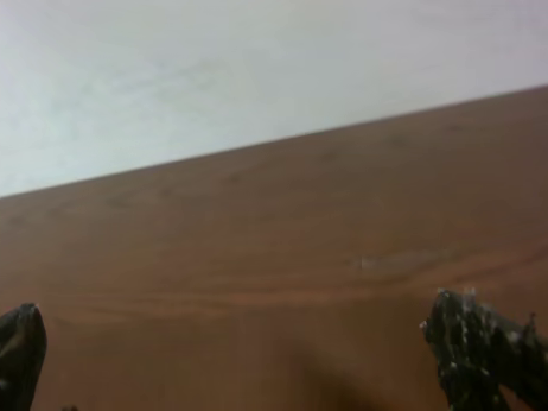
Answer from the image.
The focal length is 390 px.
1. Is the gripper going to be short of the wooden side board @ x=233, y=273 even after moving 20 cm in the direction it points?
yes
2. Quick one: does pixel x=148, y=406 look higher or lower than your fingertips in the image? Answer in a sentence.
Pixel x=148, y=406 is lower in the image.
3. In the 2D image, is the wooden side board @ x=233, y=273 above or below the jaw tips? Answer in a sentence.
The wooden side board @ x=233, y=273 appears above the jaw tips in the 2D image.
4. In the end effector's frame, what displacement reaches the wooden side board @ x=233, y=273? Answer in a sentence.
It's 0.6 cm to the right, 15.4 cm down and 23.8 cm forward in the gripper's frame.
